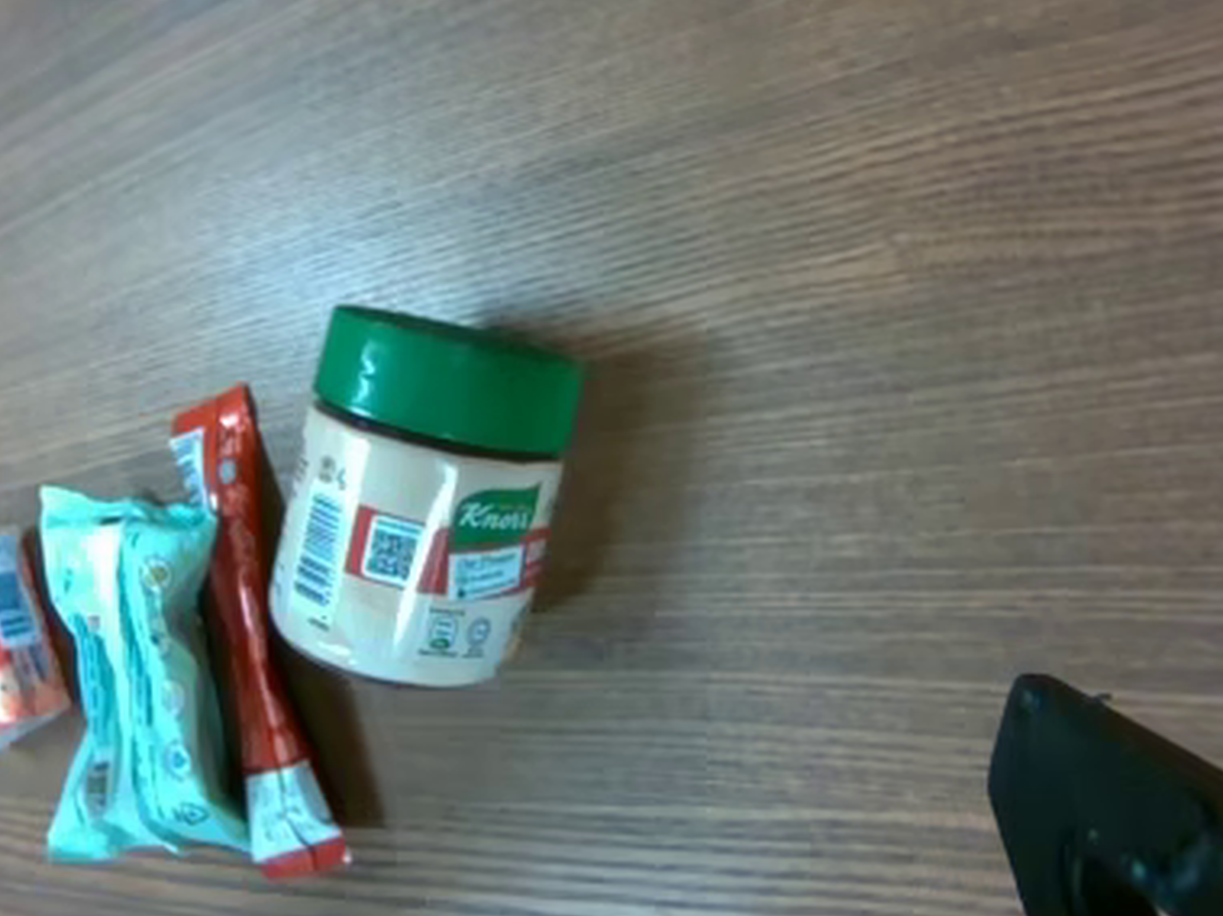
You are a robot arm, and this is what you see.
**How far back from the lens is the round green lid seen at (424, 375)?**
239 mm

**Would the round green lid seen at (424, 375) go between two walls 40 mm apart? Yes or no?**
yes

